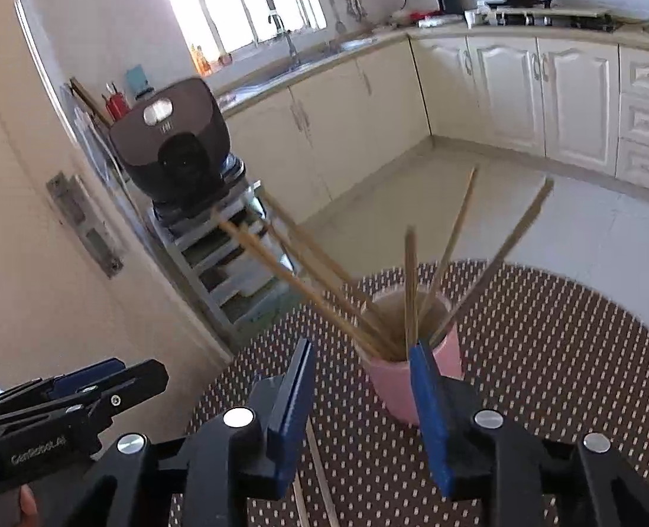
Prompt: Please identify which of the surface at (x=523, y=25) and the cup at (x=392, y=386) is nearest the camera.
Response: the cup at (x=392, y=386)

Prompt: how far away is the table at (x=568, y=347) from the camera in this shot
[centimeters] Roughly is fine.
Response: about 30 cm

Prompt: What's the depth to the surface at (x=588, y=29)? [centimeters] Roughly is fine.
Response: about 102 cm

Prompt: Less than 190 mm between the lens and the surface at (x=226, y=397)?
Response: no

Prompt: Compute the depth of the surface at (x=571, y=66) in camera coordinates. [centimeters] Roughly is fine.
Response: about 115 cm

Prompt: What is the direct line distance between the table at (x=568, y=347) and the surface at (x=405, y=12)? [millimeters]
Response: about 2582 mm

